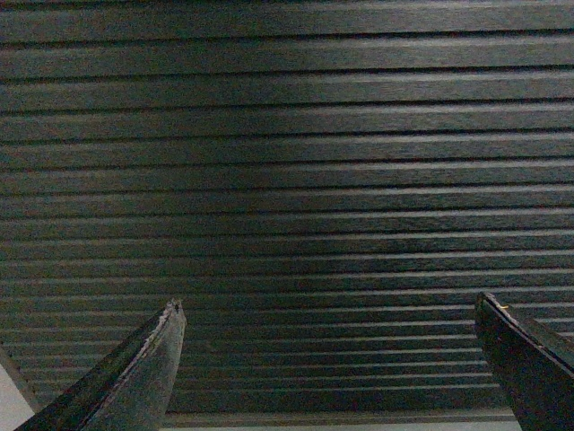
Pixel (258, 197) lies at roughly 29.6 cm from the camera.
Straight-line distance, pixel (523, 372) to pixel (258, 197): 23.7 cm.
Ranking pixel (47, 294) and pixel (88, 166) by depth, the farther comes out as pixel (47, 294).
The nearer to the camera, of pixel (523, 372) and pixel (303, 222), is pixel (523, 372).
Measured from the camera, pixel (21, 316) is 36.7 cm away.
Looking through the camera, pixel (552, 209) is about 30.7 cm away.
A string stretched from pixel (88, 166) to pixel (303, 222) would measure 17.9 cm.
